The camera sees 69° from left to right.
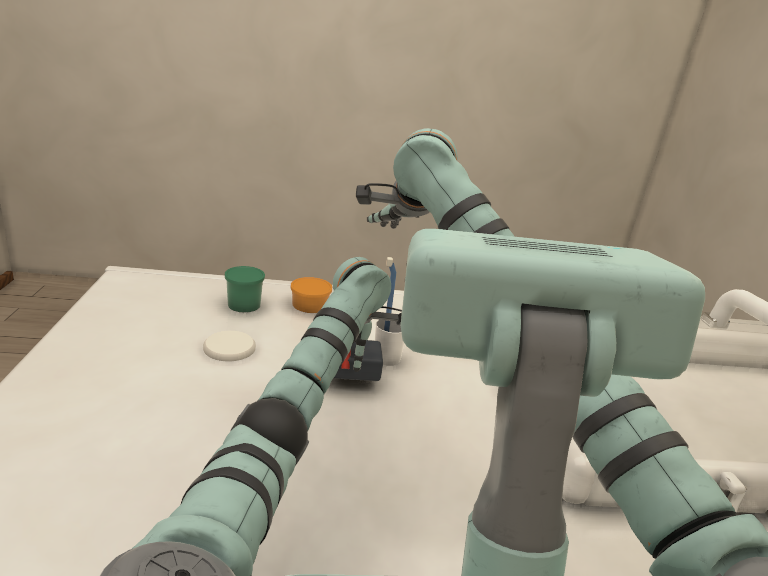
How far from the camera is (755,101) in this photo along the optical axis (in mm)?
2350

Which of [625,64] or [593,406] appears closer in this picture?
[593,406]

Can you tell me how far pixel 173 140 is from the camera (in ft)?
9.256

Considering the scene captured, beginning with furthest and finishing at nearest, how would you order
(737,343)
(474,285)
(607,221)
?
(607,221)
(737,343)
(474,285)

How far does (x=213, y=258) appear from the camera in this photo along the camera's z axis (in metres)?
3.102

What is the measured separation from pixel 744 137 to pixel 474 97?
120.8 cm

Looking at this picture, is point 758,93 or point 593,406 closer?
point 593,406

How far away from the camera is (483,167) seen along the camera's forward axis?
299.0 centimetres

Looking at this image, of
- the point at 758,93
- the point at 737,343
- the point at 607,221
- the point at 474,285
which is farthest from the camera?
the point at 607,221

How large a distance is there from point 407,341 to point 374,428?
70.8 centimetres

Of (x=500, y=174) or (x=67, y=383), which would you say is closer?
(x=67, y=383)

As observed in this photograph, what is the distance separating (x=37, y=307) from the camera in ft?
9.007

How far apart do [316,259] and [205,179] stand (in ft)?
2.357

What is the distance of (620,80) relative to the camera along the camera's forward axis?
2848 mm

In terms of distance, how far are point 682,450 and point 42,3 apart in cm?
306.3

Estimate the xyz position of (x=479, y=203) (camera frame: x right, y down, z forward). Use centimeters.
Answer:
(11.6, -10.2, 68.1)

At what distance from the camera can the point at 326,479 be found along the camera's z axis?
89.2 centimetres

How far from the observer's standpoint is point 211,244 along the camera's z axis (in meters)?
3.066

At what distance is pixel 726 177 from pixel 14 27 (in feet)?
10.742

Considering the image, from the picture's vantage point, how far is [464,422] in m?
1.070

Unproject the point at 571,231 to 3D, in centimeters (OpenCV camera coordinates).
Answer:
(106.1, -32.0, 318.1)

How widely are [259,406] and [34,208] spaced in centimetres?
285.0

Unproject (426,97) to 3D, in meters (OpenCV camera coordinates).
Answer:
(0.213, -0.955, 2.818)
